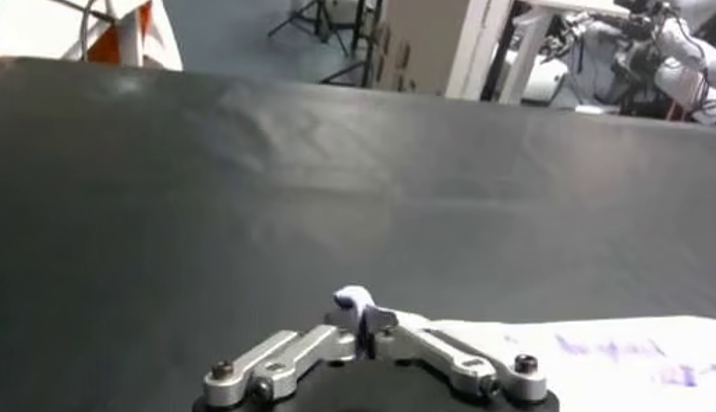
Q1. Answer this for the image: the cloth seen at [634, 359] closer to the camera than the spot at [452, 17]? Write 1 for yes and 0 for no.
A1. 1

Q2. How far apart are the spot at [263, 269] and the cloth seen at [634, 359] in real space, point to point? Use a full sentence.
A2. Measured in 3D, the distance from the spot at [263, 269] to the cloth seen at [634, 359] is 218 millimetres.

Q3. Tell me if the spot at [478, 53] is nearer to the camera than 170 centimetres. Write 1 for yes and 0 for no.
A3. 1

